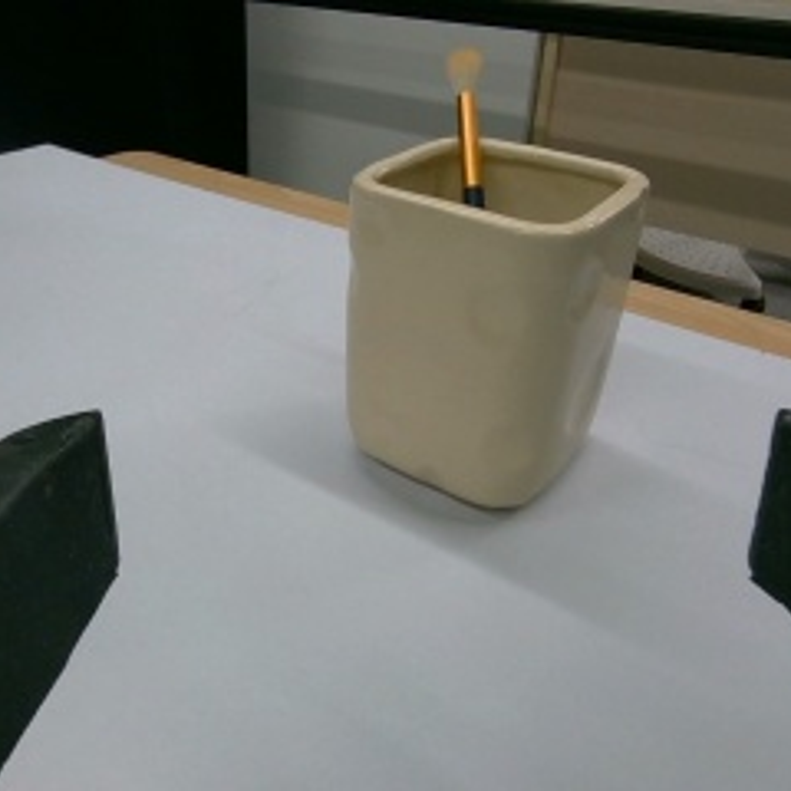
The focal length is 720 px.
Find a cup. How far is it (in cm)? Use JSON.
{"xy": [489, 324], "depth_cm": 21.0}
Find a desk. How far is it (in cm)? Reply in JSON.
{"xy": [4, 298], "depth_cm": 38.7}
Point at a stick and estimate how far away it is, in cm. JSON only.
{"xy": [469, 133], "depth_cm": 26.0}
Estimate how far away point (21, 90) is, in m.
1.38
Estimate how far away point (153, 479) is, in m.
0.27
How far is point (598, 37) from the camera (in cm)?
101.6
